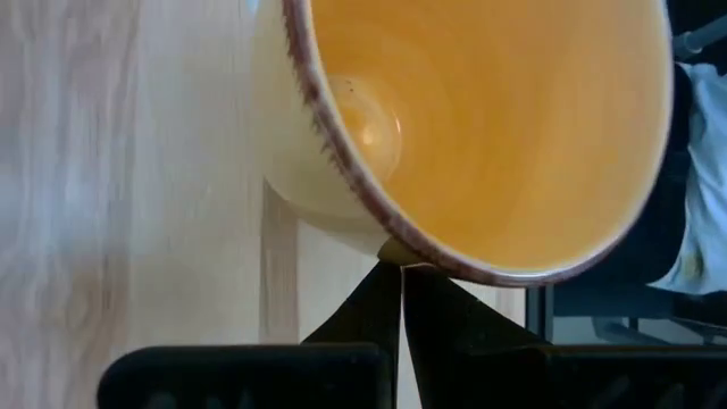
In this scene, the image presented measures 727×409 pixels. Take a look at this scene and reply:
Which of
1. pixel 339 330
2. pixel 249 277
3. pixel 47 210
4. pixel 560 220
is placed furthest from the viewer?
pixel 249 277

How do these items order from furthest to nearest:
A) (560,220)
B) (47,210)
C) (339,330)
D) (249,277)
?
(249,277) → (47,210) → (560,220) → (339,330)

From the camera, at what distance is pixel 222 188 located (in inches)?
5.80

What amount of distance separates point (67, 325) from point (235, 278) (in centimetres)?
5.5

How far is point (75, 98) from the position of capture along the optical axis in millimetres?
124

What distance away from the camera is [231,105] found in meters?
0.150

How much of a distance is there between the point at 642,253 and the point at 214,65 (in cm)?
68.6

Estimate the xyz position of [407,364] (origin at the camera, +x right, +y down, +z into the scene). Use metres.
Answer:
(0.021, 0.080, 0.189)

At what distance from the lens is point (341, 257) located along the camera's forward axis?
17.3 cm

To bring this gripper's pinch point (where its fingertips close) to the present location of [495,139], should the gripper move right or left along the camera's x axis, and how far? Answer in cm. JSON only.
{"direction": "right", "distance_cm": 3.5}

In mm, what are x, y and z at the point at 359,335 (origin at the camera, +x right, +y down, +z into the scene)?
(-1, 21, 61)

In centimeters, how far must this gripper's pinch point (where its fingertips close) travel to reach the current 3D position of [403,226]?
4.7

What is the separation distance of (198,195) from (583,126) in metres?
0.136

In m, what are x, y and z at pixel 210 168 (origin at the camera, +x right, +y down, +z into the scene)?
(-0.062, -0.016, 0.146)

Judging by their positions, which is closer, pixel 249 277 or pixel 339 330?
pixel 339 330

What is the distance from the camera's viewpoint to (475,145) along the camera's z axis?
133 millimetres

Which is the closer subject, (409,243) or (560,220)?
(409,243)

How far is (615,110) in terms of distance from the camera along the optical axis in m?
0.103

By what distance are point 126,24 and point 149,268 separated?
0.089 meters

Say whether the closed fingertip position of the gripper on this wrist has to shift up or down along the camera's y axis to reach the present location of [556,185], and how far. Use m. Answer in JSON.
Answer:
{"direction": "up", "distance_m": 0.026}

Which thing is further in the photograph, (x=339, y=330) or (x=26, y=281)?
(x=26, y=281)

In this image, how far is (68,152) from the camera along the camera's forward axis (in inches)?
4.83

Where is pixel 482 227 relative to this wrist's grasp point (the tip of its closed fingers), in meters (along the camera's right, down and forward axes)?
(0.026, -0.013, 0.005)

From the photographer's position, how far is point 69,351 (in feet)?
0.395

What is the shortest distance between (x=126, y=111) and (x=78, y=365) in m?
0.088

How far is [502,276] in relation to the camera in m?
0.074

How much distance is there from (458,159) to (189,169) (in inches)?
4.05
